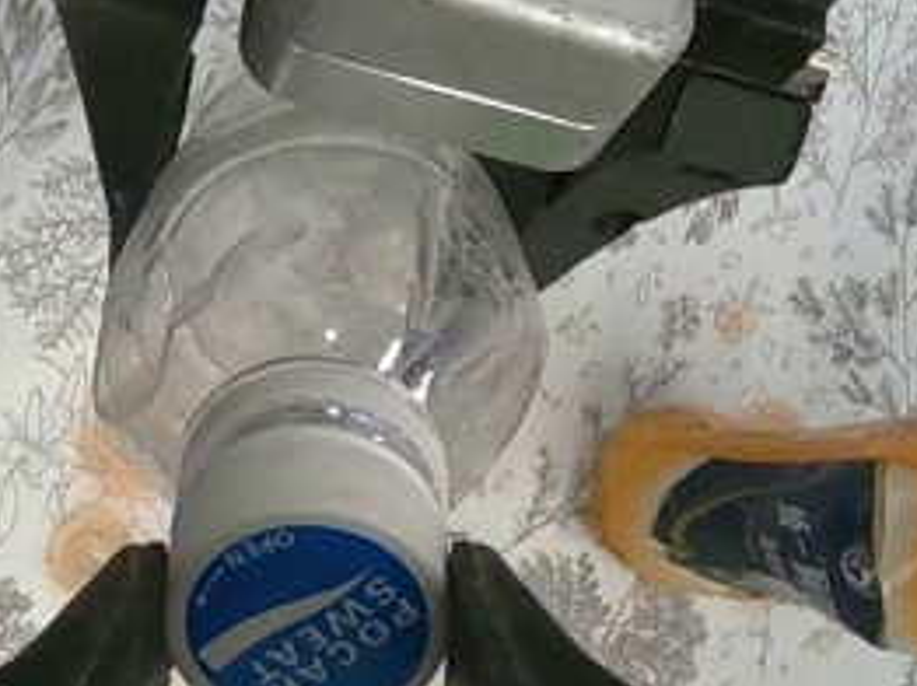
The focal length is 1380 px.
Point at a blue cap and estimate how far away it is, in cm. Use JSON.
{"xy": [302, 617], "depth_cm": 13.1}
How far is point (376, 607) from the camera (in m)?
0.131
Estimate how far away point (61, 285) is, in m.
0.437
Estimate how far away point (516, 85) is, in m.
0.138
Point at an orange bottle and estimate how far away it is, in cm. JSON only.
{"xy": [883, 533], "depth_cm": 34.5}
